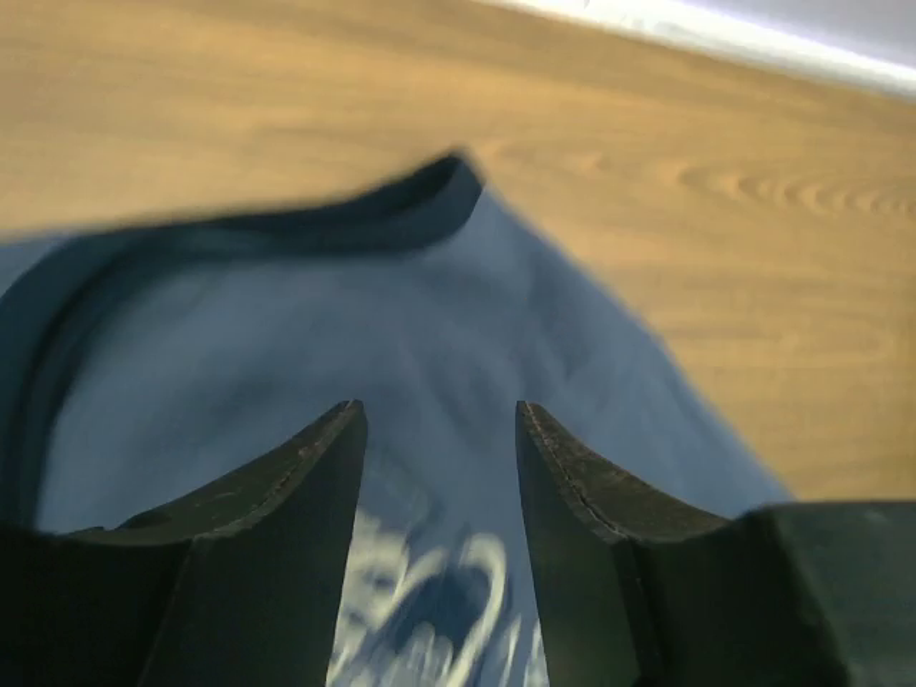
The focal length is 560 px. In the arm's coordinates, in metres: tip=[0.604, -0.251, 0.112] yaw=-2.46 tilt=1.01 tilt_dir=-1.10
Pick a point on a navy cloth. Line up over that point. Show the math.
Navy cloth: at (169, 351)
Going straight down, the gripper lands at: (385, 408)
Offset right in the picture ~ -0.079 m
Offset up in the picture ~ 0.022 m
Picture right, in the arm's axes = (cos(yaw), sin(yaw)) = (cos(-2.46), sin(-2.46)) = (-0.777, -0.630)
Picture up, in the arm's axes = (-sin(yaw), cos(yaw)) = (0.630, -0.777)
Move = offset right * picture right + offset up * picture up = -0.079 * (-0.777, -0.630) + 0.022 * (0.630, -0.777) = (0.075, 0.033) m
Target = tip + move = (0.604, -0.251) + (0.075, 0.033) = (0.679, -0.218) m
Distance to move = sqrt(0.075**2 + 0.033**2) = 0.082 m
Lined up before the move (within 0.02 m)? 0.082 >= 0.02, so no
